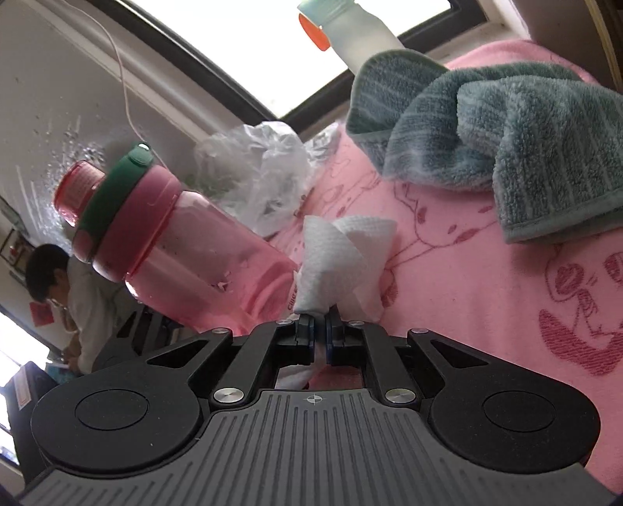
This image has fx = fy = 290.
distance camera the point at (152, 275)
Roughly 136 millimeters from the viewpoint.
Can you see the soft paper towel?
Yep.
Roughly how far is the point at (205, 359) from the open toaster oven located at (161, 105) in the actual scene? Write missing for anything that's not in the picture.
missing
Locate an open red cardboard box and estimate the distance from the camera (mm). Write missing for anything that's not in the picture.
missing
